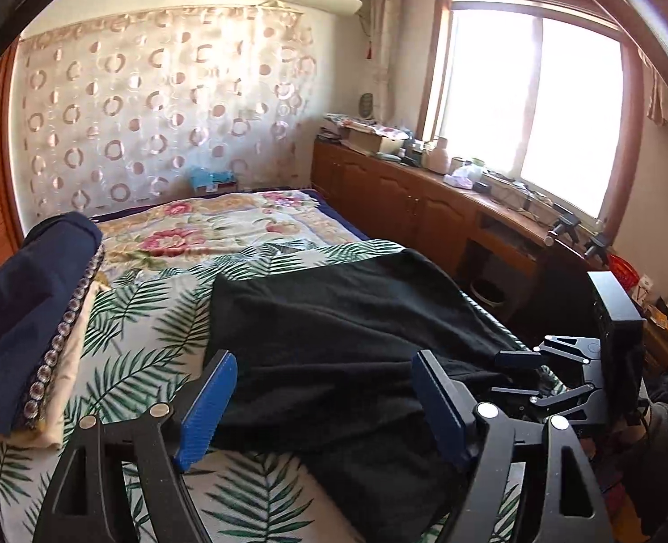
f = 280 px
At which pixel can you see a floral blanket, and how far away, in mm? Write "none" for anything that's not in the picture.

[205, 231], 1008 millimetres

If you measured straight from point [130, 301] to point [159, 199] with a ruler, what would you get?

~1760 millimetres

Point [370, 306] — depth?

~334 millimetres

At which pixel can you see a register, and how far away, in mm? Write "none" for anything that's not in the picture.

none

